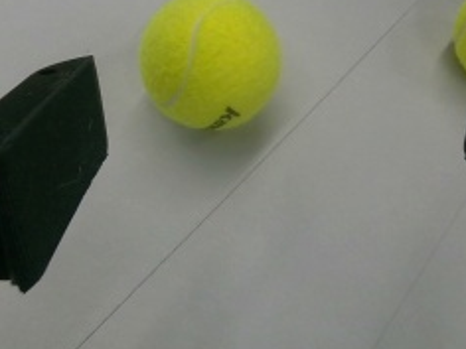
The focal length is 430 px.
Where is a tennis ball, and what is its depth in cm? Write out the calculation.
Location: (210, 52)
Opposite edges: (141, 60), (279, 60)
Apparent size = 279 - 141 = 138 px
Physical size ≈ 6.1 cm
Depth = focal length · physical size / apparent size = 430 · 6.1 / 138 = 19.0 cm
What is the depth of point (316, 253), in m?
0.201
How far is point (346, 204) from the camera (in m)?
0.215
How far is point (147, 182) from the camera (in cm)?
20.6
